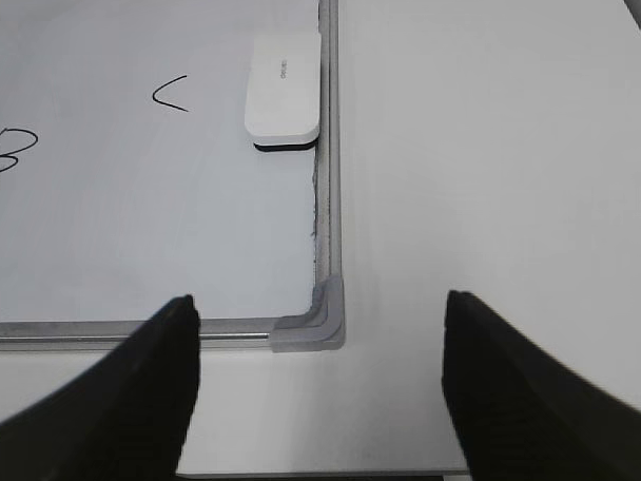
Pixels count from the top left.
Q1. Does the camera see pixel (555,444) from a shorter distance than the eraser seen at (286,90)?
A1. Yes.

